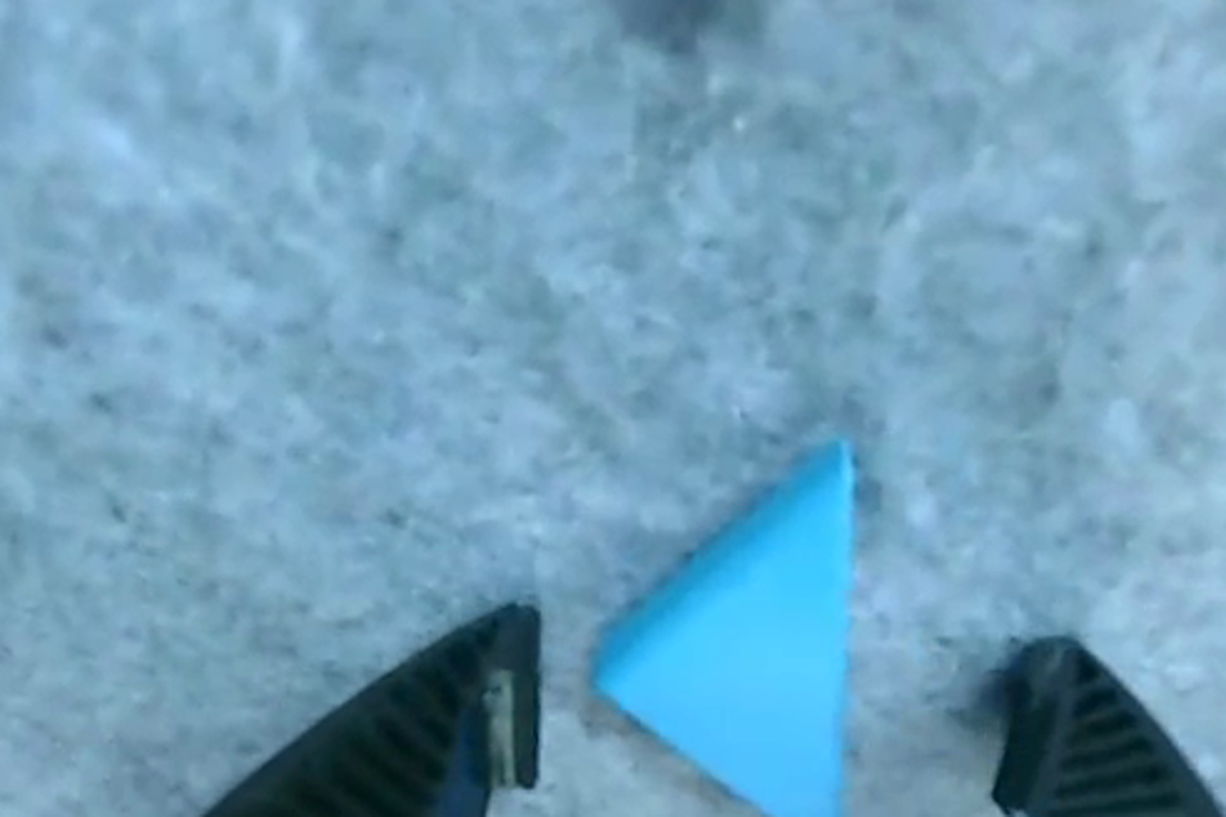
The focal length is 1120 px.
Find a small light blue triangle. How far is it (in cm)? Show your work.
Pixel: (726, 661)
Edge pixels: (607, 644), (846, 651)
Size in the image = √((846 − 607)² + (651 − 644)²) = 239 px
True size ≈ 2.3 cm
Distance from the camera = focal length × true size ÷ size in the image = 1120 × 2.3 ÷ 239 = 10.8 cm
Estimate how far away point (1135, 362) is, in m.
0.100
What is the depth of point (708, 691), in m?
0.105
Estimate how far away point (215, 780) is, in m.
0.127
